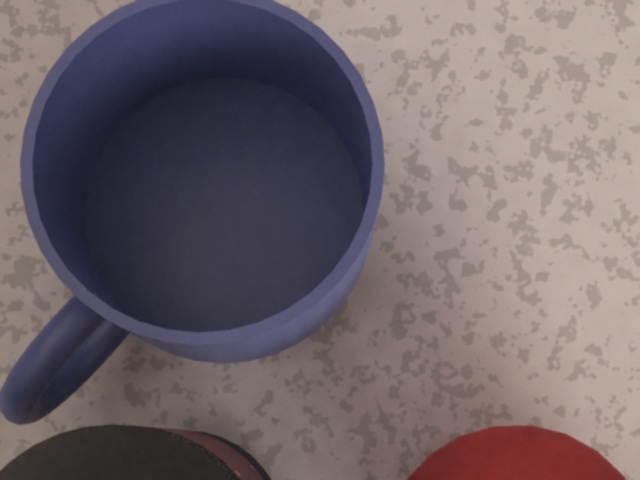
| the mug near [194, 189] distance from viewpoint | 401 mm |
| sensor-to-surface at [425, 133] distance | 408 mm |
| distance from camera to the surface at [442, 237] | 403 mm |
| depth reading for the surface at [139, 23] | 341 mm |
